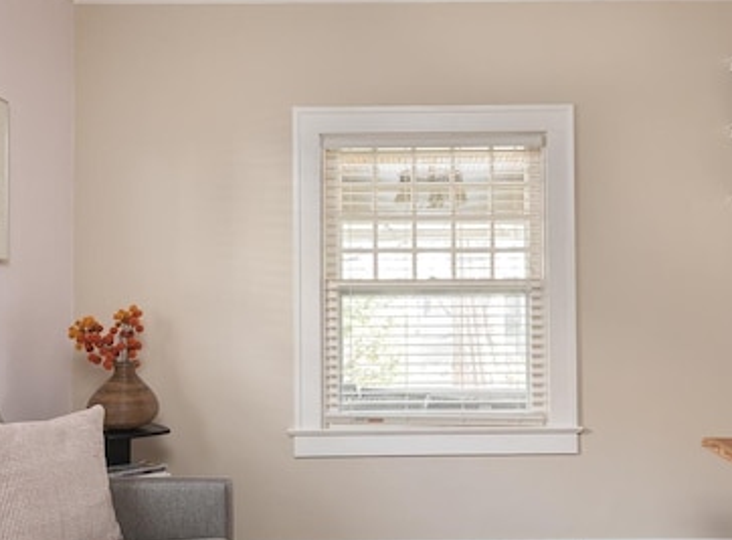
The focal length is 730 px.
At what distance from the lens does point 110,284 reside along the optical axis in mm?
3708

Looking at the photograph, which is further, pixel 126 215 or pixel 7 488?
pixel 126 215

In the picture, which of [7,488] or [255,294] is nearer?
[7,488]

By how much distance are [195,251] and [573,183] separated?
1871 mm

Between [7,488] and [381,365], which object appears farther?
[381,365]

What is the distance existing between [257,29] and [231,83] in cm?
30

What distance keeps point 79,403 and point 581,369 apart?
244 centimetres

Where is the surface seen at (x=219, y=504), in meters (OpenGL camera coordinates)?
(-0.49, -0.80, -2.51)

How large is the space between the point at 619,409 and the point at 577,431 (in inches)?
9.5

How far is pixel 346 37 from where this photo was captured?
3667 mm

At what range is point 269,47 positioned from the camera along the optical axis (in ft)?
12.1

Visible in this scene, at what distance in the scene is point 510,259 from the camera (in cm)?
353

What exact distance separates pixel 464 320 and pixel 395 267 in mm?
424

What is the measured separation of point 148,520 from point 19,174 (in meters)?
1.65

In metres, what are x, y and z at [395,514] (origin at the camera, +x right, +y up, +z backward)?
(0.15, -1.19, -3.49)

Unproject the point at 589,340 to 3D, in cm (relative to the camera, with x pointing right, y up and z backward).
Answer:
(109, -35, -345)

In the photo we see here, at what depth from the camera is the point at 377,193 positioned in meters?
3.62

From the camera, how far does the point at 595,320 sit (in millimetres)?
3453

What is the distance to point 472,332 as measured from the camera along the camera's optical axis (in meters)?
3.53

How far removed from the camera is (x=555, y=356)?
3.44 meters

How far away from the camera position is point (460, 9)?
3.62 meters
